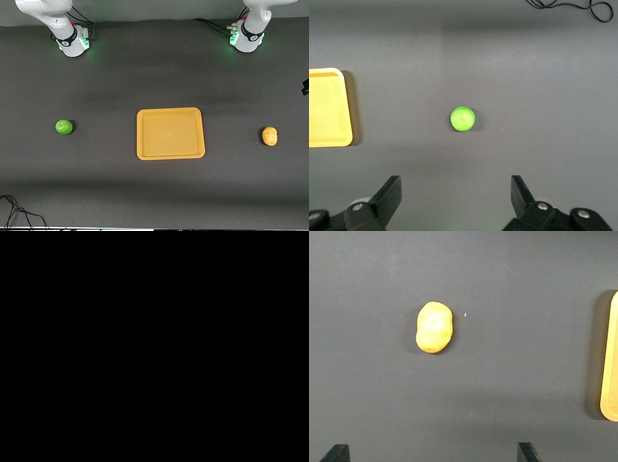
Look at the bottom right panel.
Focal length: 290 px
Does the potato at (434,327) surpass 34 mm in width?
yes
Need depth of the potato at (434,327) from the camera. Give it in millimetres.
Estimated at 508 mm.
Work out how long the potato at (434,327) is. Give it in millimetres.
I'd guess 93 mm.
